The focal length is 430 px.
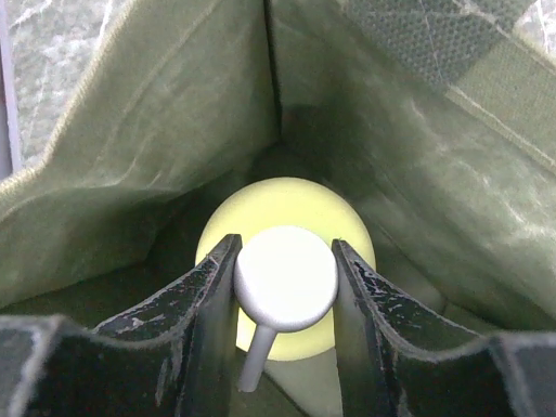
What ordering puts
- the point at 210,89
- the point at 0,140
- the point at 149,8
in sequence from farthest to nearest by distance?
the point at 0,140 > the point at 210,89 > the point at 149,8

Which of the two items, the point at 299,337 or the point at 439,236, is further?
the point at 439,236

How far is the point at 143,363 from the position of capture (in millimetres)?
49

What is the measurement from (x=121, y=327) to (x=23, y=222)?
86 millimetres

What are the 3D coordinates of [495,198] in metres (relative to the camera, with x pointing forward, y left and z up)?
(0.150, -0.079, 0.004)

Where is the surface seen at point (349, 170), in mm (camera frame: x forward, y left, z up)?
(303, -52, 27)

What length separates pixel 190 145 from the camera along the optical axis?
0.19 metres

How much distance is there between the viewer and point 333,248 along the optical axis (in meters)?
0.14

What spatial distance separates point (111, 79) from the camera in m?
0.11

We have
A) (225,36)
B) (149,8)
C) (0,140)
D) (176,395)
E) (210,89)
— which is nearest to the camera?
(176,395)

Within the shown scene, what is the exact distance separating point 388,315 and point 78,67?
415 mm

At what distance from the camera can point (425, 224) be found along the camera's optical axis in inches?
9.98

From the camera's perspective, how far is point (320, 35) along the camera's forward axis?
16.2cm

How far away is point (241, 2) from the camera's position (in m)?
0.14

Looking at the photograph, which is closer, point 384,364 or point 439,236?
point 384,364

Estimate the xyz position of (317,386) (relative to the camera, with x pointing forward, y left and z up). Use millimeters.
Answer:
(390, -36, -162)

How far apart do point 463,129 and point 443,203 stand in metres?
0.06

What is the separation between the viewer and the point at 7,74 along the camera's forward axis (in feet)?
1.38

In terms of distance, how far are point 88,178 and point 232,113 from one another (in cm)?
8.9

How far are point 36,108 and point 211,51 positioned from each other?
0.34m

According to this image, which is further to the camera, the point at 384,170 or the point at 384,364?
the point at 384,170

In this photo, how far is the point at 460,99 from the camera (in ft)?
0.40

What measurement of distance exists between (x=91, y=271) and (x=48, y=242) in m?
0.09
